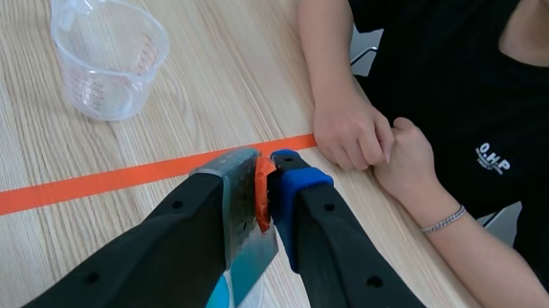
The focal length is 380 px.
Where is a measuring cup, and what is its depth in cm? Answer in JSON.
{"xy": [113, 46], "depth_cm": 37.9}
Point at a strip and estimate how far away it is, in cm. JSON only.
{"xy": [14, 200], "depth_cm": 30.0}
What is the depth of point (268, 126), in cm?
47.7
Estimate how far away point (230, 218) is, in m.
0.107
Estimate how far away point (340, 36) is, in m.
0.562
